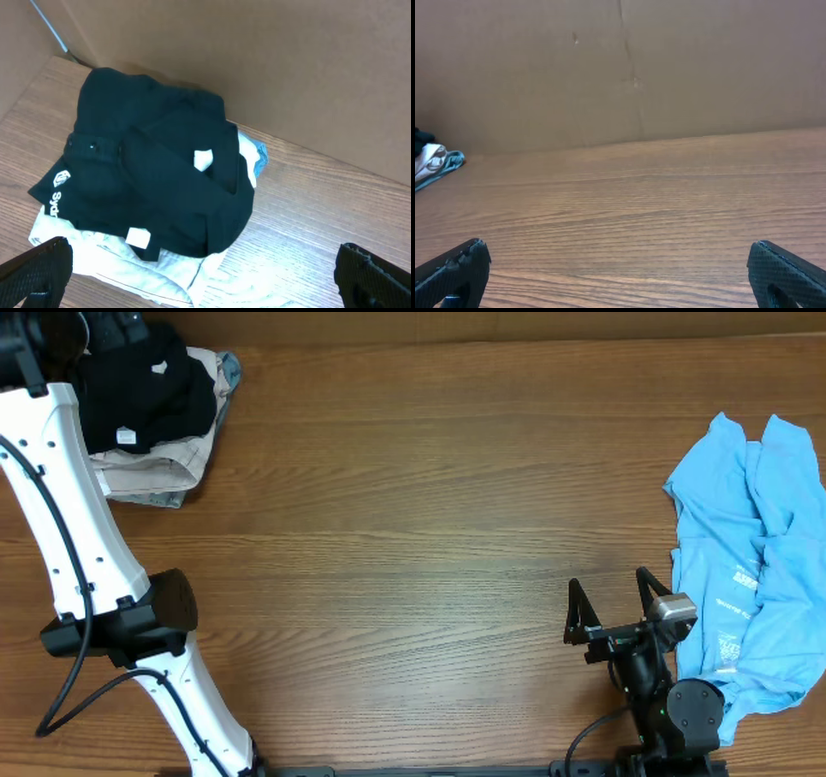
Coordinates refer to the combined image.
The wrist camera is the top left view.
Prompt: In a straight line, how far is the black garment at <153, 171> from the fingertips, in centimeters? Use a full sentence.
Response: The gap between the jaw tips and the black garment at <153, 171> is about 23.5 centimeters.

